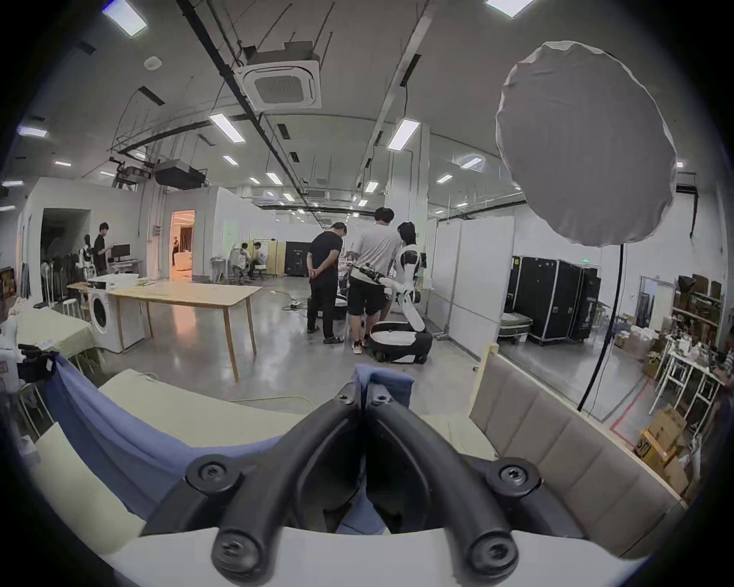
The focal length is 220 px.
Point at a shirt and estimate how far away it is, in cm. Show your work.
Pixel: (378, 245)
Edge pixels: (355, 242), (390, 261)
Apparent span = sqrt((390 - 355)^2 + (261 - 242)^2) = 40 px
Physical span: about 41.9 cm
Distance from the camera = focal length * physical span / apparent span = 220 * 41.9 / 40 = 230.4 cm
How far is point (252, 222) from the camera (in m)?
6.964
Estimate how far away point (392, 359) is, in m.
2.294
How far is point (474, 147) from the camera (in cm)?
520.8
